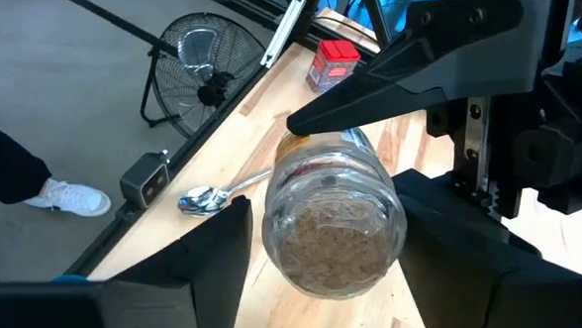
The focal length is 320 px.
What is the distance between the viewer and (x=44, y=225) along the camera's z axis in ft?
3.59

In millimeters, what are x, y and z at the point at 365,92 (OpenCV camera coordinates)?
(24, -23, 104)

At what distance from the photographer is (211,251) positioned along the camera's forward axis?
6.9 centimetres

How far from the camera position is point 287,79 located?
1.892ft

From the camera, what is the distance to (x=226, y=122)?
1.585ft

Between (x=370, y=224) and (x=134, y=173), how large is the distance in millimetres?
322

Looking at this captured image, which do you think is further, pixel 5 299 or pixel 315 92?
pixel 315 92

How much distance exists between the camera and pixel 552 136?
11.2 centimetres

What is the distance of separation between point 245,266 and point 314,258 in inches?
0.99

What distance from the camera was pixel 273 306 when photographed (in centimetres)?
35.6

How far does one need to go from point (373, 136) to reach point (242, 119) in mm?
225

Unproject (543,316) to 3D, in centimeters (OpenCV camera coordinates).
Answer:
(3.9, 2.3, 4.9)

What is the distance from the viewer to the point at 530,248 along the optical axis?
0.14 meters

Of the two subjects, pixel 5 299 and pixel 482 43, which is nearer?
pixel 5 299

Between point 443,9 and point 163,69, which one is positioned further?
point 163,69

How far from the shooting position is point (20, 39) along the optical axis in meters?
1.50

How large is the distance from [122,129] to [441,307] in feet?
4.94

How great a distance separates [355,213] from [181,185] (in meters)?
0.36

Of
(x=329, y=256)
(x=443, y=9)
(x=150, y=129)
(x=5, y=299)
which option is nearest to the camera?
(x=5, y=299)

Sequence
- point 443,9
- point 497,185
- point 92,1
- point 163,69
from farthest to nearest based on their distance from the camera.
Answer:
point 92,1 → point 163,69 → point 497,185 → point 443,9

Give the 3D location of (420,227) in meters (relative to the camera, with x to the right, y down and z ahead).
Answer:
(0.034, 0.017, 0.084)

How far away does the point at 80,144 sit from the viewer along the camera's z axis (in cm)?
128.2

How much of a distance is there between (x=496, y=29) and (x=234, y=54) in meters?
1.17
